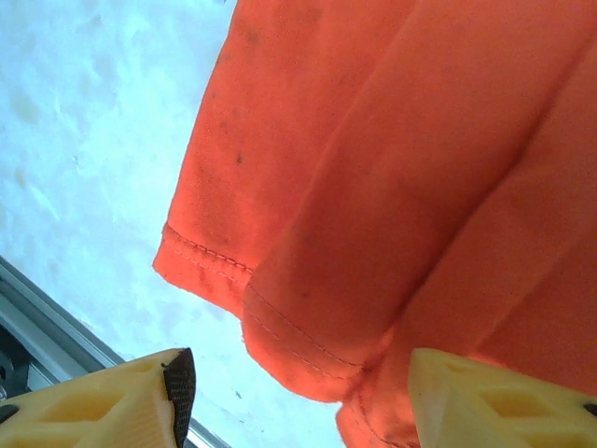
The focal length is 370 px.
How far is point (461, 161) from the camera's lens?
0.293ft

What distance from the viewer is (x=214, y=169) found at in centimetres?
12.9

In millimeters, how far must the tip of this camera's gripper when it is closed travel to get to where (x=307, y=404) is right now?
61

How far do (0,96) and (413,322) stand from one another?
0.232 m

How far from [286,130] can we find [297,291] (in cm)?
5.1

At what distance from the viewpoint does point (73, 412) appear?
0.070 meters

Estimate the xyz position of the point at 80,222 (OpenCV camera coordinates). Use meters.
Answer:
(-0.110, -0.003, 0.185)

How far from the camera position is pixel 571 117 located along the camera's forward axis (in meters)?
0.080

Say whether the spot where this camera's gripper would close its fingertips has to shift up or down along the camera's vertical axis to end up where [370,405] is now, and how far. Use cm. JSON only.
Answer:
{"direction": "down", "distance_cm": 1.9}

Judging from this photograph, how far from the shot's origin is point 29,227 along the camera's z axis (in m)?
0.206

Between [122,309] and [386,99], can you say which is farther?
[122,309]

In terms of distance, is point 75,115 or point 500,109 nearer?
point 500,109

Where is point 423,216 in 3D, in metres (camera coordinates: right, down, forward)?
(0.032, -0.003, 0.095)

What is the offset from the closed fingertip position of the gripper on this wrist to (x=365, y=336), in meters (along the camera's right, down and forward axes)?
(0.019, -0.004, 0.012)

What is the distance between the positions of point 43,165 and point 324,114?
0.160 m

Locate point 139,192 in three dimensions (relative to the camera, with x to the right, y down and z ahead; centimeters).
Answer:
(-7.0, -1.6, 16.1)

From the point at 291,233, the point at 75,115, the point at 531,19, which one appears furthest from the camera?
the point at 75,115

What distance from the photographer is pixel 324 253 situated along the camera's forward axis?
10.6cm

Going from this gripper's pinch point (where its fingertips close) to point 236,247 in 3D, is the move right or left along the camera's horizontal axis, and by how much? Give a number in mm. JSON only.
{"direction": "left", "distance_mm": 23}

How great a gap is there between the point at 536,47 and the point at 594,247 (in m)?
0.047

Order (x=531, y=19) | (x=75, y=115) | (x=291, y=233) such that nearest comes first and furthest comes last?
(x=531, y=19) < (x=291, y=233) < (x=75, y=115)

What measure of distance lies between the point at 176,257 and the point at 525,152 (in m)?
0.116

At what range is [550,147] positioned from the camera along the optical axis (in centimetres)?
8.3

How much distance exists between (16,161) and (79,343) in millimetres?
107

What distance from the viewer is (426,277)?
100 millimetres

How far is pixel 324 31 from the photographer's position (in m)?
0.107

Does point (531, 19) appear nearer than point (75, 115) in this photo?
Yes
